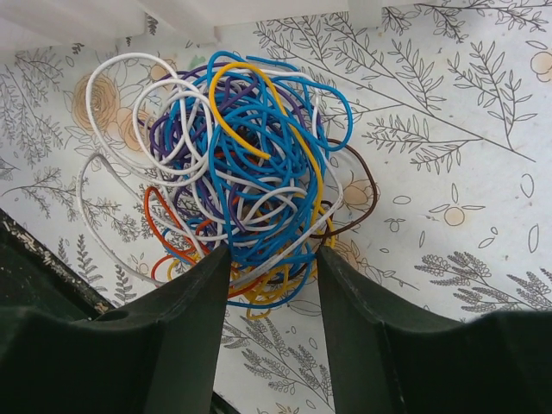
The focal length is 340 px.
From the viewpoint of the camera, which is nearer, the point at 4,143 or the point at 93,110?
the point at 93,110

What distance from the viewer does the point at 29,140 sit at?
247 millimetres

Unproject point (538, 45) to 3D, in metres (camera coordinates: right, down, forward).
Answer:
(0.116, -0.074, 0.149)

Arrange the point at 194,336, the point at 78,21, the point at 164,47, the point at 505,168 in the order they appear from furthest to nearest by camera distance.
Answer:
the point at 164,47
the point at 78,21
the point at 505,168
the point at 194,336

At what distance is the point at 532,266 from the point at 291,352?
0.130 m

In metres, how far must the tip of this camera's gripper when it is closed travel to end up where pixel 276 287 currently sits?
0.044

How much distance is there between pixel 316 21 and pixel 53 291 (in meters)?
0.263

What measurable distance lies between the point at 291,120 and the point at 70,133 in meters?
0.181

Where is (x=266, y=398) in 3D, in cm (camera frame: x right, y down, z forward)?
(-0.6, 11.3, 20.2)

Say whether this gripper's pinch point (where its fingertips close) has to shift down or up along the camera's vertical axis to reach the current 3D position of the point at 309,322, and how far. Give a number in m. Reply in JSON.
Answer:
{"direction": "down", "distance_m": 0.044}

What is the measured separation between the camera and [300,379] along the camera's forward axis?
0.639ft

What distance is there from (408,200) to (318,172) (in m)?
0.059

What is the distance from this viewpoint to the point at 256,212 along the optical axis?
14.9cm

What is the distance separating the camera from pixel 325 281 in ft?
0.404

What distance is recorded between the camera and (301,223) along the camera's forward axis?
160 mm

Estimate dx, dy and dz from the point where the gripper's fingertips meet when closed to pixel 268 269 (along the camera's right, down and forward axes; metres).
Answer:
(-0.002, 0.007, 0.001)

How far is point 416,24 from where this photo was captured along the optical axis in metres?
0.163

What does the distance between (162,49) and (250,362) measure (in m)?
0.199

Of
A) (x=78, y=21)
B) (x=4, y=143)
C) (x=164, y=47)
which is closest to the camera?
(x=78, y=21)

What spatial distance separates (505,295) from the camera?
160 mm

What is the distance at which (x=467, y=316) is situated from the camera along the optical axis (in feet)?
0.543

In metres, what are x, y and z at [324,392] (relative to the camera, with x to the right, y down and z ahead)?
(0.027, 0.103, 0.191)

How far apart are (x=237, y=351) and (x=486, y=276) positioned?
0.470 ft

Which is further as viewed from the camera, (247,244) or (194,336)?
(247,244)

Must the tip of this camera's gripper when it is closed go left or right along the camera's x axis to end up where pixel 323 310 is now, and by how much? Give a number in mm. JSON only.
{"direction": "right", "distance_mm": 19}

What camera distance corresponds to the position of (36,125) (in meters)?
0.243
